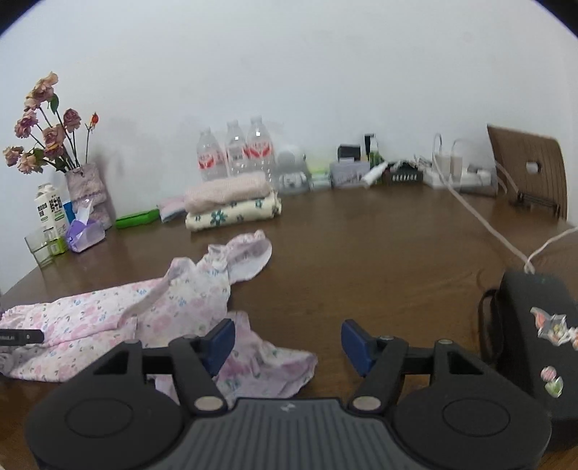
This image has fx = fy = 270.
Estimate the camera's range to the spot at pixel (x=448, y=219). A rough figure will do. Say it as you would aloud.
forty-one centimetres

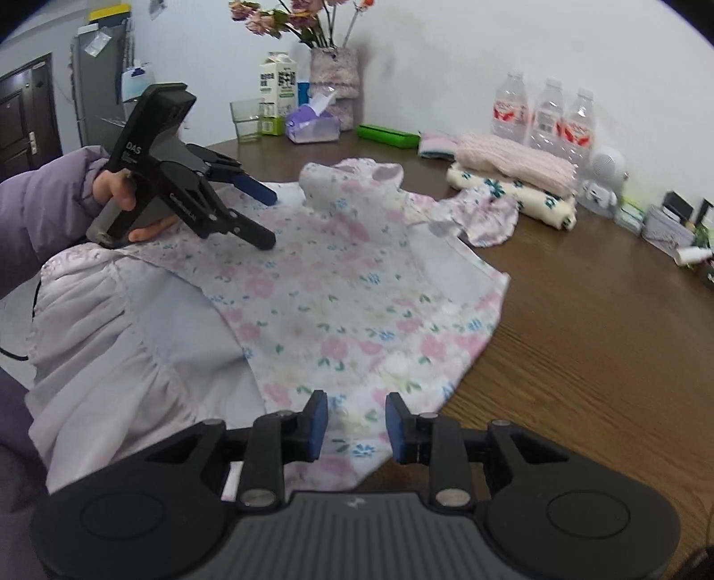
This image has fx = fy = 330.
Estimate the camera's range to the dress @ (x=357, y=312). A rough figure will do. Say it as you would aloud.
twenty-three centimetres

